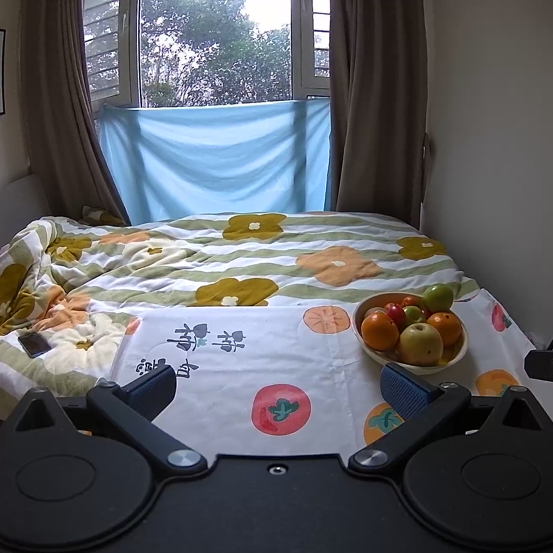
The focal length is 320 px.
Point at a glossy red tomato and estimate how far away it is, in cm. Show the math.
Pixel: (282, 408)
Opposite edges: (252, 409), (310, 409)
Span in the image = 310 - 252 = 58 px
Physical span ≈ 7.6 cm
Distance from the camera = focal length * physical span / span in the image = 320 * 7.6 / 58 = 41.9 cm
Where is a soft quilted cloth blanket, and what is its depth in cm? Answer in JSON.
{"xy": [74, 283], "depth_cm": 101.8}
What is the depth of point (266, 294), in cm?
95.4
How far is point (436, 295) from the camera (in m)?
0.493
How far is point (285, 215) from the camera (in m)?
1.445
